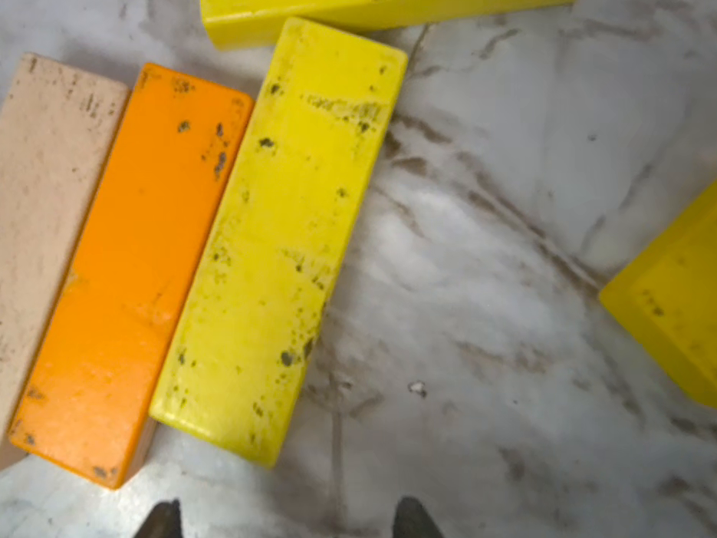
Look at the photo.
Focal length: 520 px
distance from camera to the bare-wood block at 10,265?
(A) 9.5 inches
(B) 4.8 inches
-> (B) 4.8 inches
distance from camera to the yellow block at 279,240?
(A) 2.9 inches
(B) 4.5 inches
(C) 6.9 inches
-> (B) 4.5 inches
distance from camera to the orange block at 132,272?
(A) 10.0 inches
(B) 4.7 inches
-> (B) 4.7 inches
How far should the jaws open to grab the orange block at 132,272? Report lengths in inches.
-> 1.1 inches
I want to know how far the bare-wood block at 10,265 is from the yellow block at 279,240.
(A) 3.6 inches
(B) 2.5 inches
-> (B) 2.5 inches
